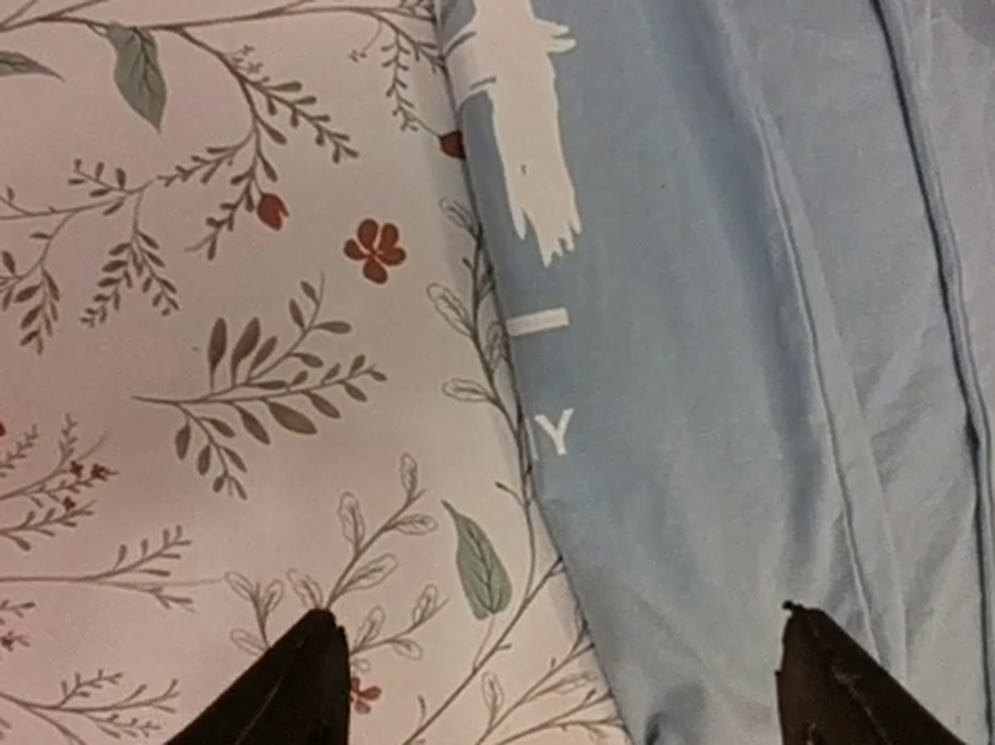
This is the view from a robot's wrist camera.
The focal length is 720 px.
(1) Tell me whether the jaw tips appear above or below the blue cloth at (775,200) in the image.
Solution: below
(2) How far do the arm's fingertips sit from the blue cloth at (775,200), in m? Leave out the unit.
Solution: 0.167
